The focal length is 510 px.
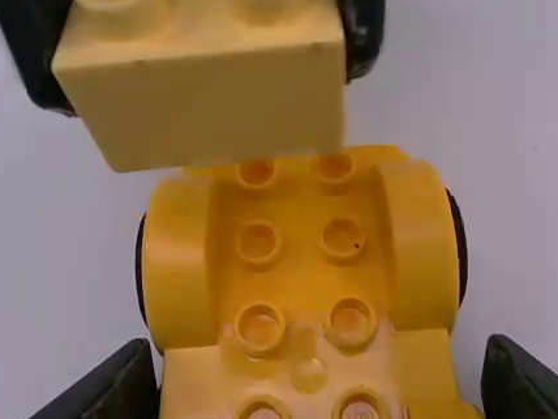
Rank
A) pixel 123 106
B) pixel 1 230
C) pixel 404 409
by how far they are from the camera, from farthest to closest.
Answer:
1. pixel 1 230
2. pixel 404 409
3. pixel 123 106

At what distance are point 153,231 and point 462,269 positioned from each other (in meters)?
0.06

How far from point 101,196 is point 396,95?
0.09m

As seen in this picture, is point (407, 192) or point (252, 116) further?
point (407, 192)

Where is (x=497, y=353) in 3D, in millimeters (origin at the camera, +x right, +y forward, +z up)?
(37, 86, -25)

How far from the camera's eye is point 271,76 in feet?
0.20

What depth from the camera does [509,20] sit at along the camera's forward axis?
15.8 cm

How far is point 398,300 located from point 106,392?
49 millimetres

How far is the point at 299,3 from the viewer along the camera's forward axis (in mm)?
59

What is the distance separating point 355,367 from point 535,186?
76mm

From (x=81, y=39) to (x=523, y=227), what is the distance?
4.31 inches

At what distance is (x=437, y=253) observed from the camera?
89 millimetres

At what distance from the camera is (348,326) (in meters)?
0.09

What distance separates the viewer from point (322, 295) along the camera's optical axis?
0.10 meters

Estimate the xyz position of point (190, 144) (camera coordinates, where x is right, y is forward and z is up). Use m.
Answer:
(-0.012, 0.070, 0.009)

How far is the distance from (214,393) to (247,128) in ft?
0.16

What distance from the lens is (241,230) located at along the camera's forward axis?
0.10m

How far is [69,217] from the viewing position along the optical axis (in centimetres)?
14.5

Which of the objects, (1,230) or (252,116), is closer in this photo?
(252,116)

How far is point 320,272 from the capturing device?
0.321 ft

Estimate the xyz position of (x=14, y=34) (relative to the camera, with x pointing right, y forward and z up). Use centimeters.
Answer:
(-3.1, 6.1, 2.1)

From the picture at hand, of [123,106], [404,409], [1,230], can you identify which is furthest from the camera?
[1,230]

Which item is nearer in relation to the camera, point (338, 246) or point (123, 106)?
point (123, 106)
